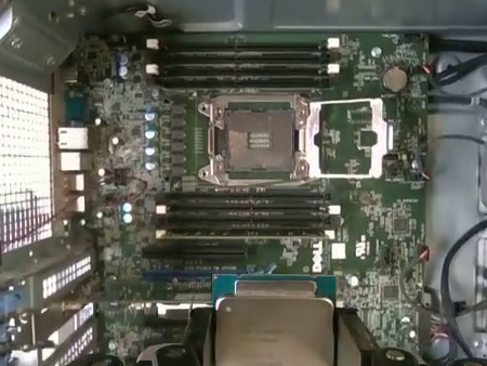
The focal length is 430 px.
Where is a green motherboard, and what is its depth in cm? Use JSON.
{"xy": [255, 154], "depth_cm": 36.2}
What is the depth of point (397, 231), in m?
0.37
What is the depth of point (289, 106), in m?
0.36
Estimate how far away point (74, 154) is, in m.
0.34
